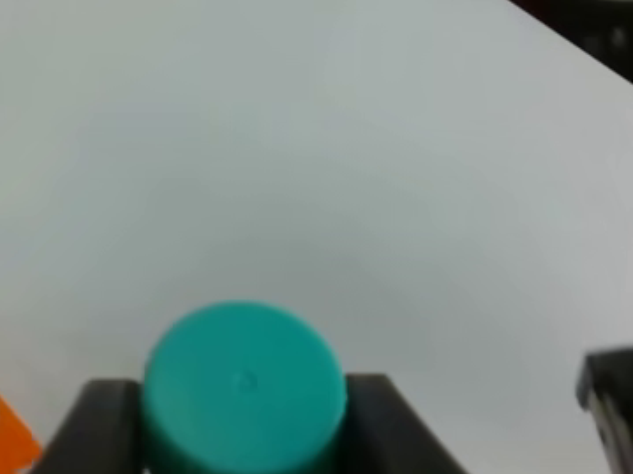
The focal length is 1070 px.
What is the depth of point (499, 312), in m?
0.523
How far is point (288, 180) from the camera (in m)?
0.553
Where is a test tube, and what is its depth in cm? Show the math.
Location: (245, 388)
Edge pixels: (147, 456), (332, 456)
Span in pixels = 332 - 147 = 185 px
Real span: about 1.9 cm
Distance = focal length * real span / span in pixels = 1070 * 1.9 / 185 = 11.0 cm
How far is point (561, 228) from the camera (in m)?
0.570
